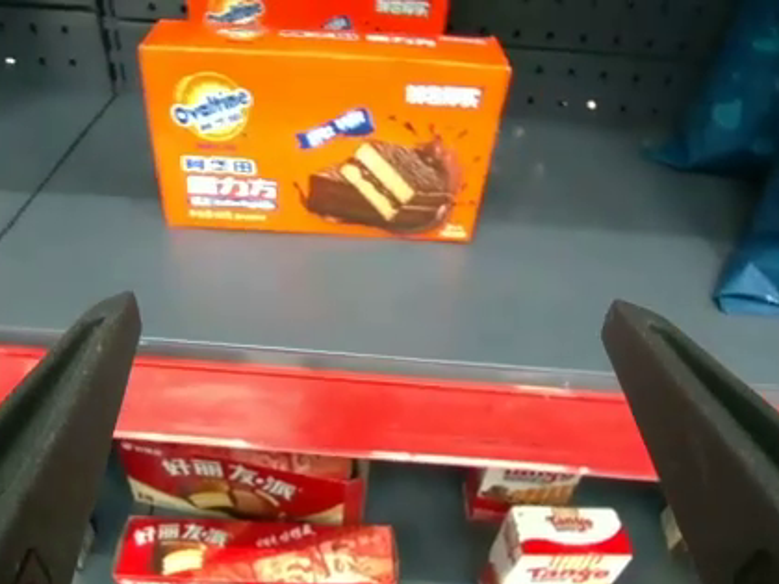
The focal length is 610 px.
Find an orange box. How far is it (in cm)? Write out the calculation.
Pixel: (325, 128)
Edges: (148, 122), (493, 140)
Size in the image = sqrt((493 - 148)^2 + (140 - 122)^2) = 345 px
Physical size ≈ 17.8 cm
Depth = focal length * physical size / size in the image = 610 * 17.8 / 345 = 31.5 cm
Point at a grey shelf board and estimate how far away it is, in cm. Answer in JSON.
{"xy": [609, 228], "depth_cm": 38.1}
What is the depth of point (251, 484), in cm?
60.9
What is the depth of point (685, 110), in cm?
49.1
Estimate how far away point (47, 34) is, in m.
0.46
